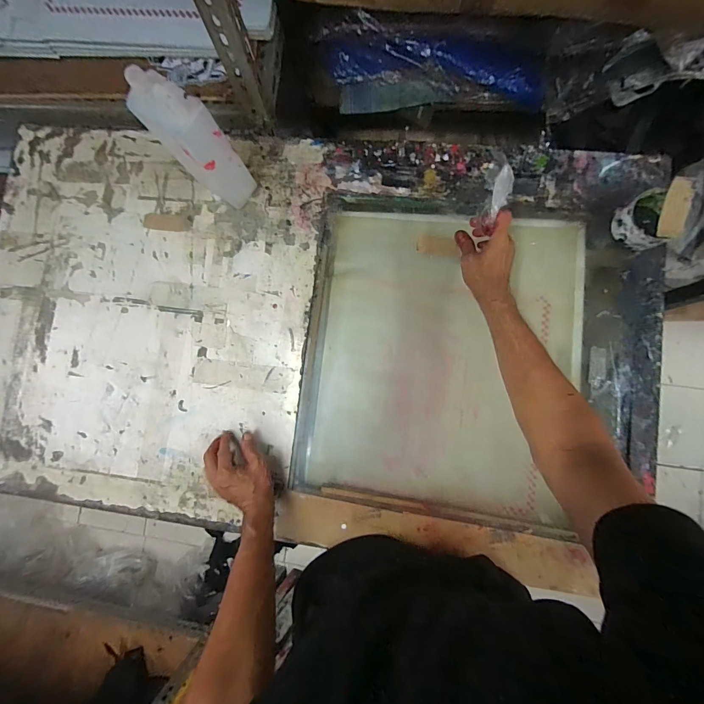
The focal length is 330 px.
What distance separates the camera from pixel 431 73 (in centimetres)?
72.2

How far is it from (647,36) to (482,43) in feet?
0.905

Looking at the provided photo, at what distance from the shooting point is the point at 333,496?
0.561 meters

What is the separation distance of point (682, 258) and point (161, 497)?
1.532 metres

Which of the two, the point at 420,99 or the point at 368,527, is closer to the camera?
the point at 368,527

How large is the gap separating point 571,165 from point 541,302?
9.30 inches

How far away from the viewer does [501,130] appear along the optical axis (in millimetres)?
760

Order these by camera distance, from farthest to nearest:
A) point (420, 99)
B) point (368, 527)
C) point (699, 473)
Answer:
point (699, 473)
point (420, 99)
point (368, 527)

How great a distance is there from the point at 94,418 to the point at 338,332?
0.470m

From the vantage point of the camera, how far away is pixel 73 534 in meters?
1.265

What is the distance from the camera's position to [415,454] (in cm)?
57.7

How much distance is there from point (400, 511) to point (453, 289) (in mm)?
389

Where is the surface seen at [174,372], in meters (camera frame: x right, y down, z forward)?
(-0.320, 0.036, 0.601)

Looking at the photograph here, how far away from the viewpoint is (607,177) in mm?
553

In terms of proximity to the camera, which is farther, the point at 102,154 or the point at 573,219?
the point at 102,154

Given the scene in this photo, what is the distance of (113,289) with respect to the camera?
24.56 inches

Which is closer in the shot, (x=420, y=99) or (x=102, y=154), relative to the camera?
(x=102, y=154)

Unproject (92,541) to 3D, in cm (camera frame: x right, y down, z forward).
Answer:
(-103.7, 75.8, 132.8)

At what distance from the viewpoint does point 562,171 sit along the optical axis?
0.558 m

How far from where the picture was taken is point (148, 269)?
62.4cm

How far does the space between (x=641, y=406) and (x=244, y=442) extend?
2.069ft

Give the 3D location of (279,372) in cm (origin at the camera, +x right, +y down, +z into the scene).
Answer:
(-12.7, 3.6, 58.6)

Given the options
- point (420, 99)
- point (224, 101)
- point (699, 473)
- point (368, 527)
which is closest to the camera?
point (368, 527)
